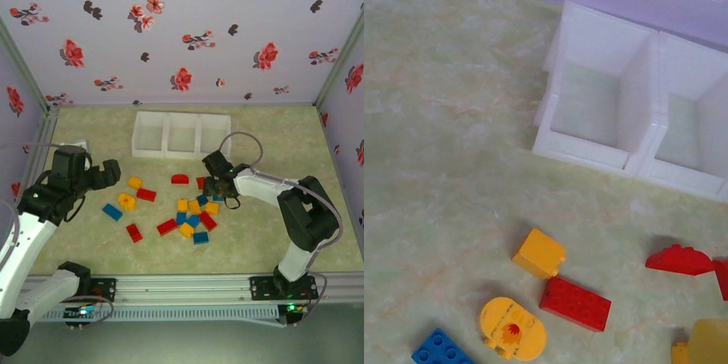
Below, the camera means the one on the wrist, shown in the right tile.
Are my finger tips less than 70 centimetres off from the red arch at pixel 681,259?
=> Yes
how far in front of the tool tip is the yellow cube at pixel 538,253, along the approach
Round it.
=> Approx. 20 centimetres
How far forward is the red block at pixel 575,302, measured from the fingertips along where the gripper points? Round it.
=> Approx. 17 centimetres
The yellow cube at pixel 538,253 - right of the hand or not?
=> Yes
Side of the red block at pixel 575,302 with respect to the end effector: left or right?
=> Right
